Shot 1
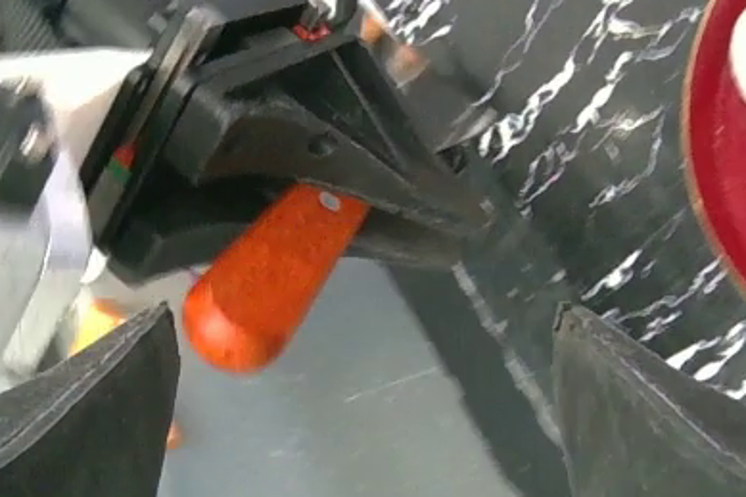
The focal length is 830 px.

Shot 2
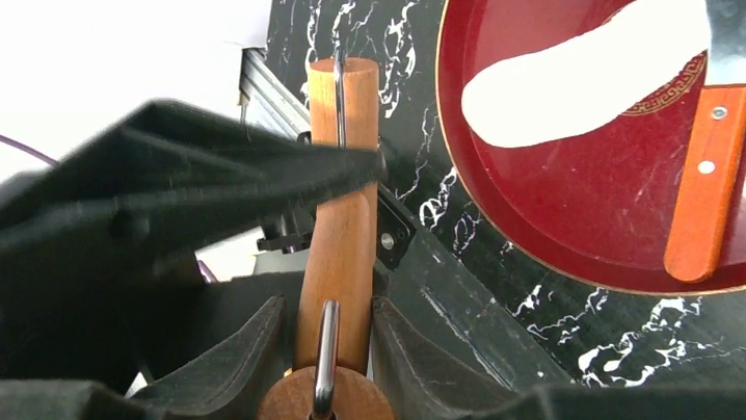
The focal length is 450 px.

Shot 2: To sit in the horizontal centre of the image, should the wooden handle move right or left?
left
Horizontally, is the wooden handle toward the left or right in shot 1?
left
